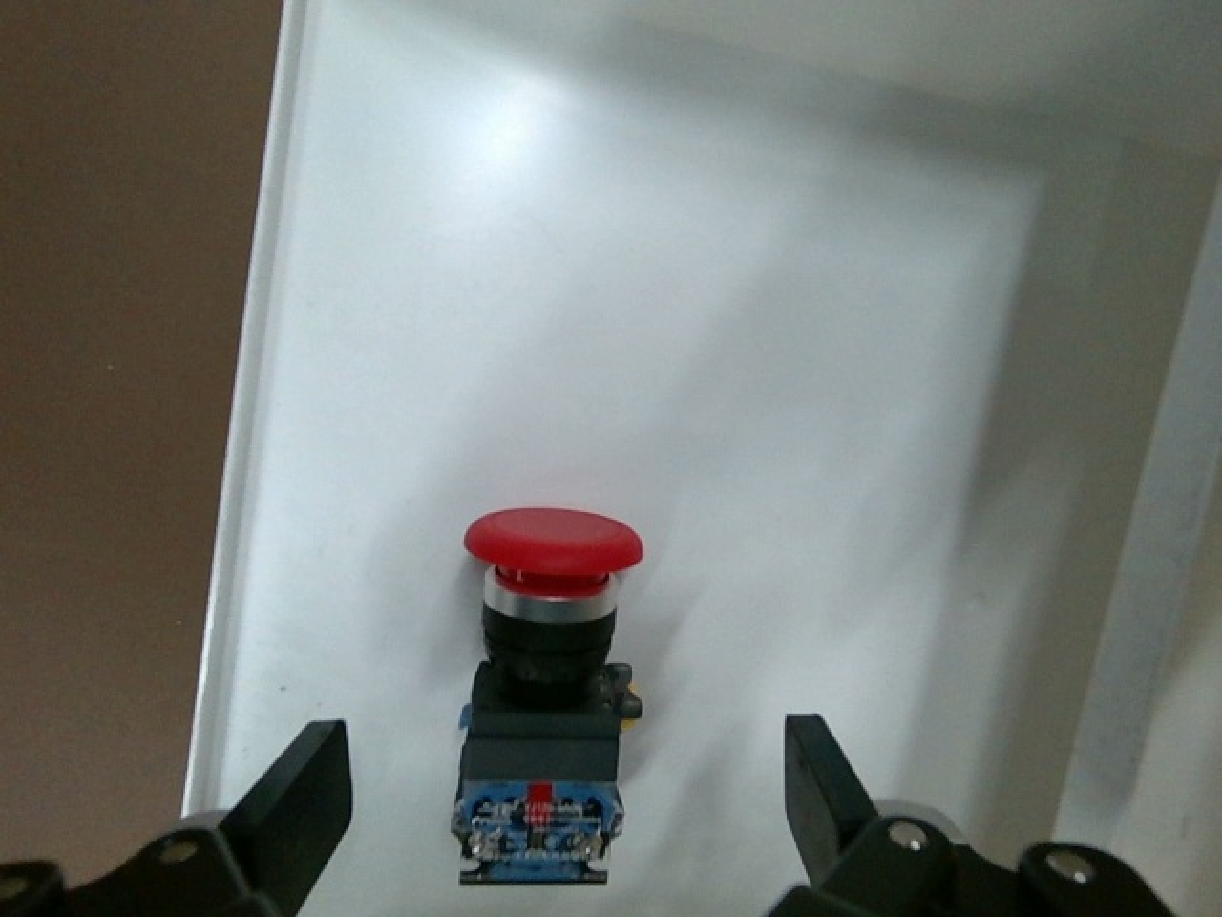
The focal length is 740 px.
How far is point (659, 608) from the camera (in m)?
0.189
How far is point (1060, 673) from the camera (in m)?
0.204
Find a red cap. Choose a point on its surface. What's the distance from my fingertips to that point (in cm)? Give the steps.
Where the fingertips would meet: pixel (566, 730), depth ~ 16.4 cm
Red cap: pixel (545, 553), depth ~ 15.1 cm
Forward = object depth - fingertip depth = 15.1 - 16.4 = -1.3 cm
Right of the fingertips ~ -0.4 cm
Down from the fingertips ~ -4.1 cm
Straight-line distance = sqrt(forward**2 + right**2 + down**2) = sqrt((-1.3)**2 + (-0.4)**2 + (-4.1)**2) = 4.3 cm
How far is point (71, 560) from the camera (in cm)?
31.3
